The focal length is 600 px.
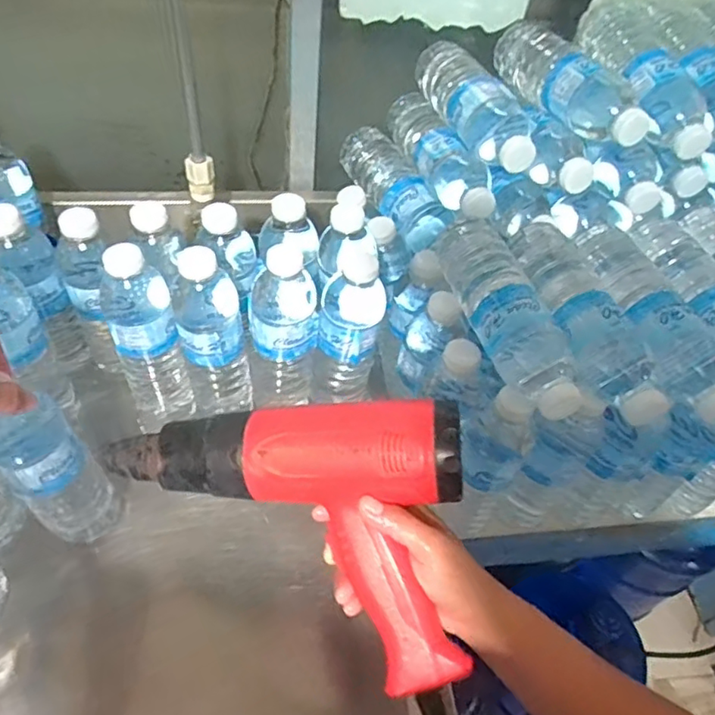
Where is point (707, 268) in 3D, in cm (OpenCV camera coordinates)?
(32.1, -8.2, 54.9)

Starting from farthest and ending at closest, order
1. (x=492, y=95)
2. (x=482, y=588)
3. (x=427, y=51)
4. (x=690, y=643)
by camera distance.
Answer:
(x=690, y=643)
(x=427, y=51)
(x=492, y=95)
(x=482, y=588)

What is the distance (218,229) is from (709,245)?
1.575ft

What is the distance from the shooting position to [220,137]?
730 mm

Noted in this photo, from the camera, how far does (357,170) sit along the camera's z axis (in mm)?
699

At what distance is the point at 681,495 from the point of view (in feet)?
2.080

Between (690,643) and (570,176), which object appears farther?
(690,643)

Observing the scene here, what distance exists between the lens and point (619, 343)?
46.7cm

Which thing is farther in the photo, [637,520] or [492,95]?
[637,520]

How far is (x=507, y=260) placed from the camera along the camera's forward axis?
0.528 m

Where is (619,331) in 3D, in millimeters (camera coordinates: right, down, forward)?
(206, -20, 469)

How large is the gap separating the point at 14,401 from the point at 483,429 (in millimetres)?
359

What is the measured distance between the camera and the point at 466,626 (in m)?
0.404

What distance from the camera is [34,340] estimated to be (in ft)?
1.800

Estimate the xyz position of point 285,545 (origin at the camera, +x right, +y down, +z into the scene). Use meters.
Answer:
(-0.069, 0.180, 0.573)

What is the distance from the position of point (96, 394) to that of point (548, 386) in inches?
21.04

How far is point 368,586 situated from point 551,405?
0.189 metres

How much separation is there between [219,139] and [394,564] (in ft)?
1.825

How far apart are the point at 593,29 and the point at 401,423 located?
524 mm

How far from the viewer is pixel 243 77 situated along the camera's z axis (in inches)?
27.35

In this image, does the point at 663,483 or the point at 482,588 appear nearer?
the point at 482,588

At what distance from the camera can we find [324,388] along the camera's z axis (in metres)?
0.637

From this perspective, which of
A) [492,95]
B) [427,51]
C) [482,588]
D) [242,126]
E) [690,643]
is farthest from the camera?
[690,643]
